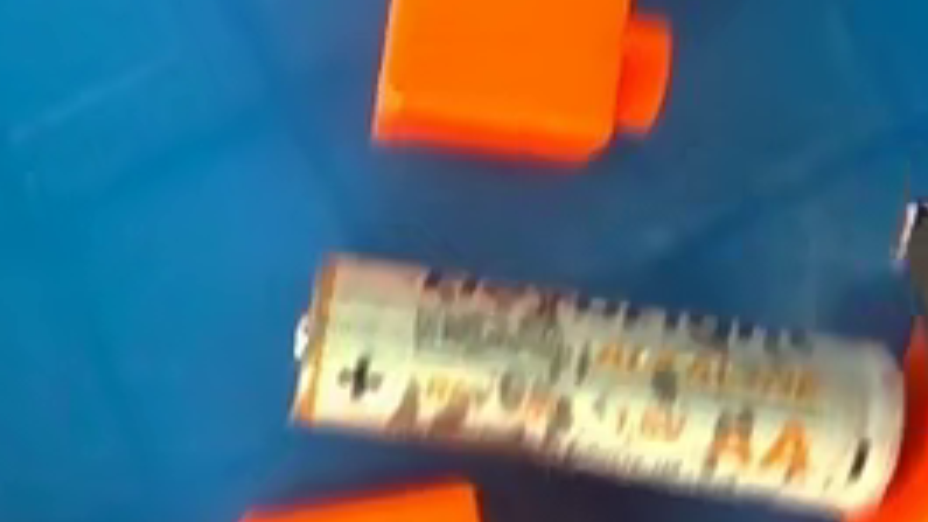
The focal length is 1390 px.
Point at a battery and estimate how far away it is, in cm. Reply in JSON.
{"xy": [600, 383], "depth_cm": 10.6}
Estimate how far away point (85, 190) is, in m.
0.119
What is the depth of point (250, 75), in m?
0.120
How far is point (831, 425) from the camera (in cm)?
10.5
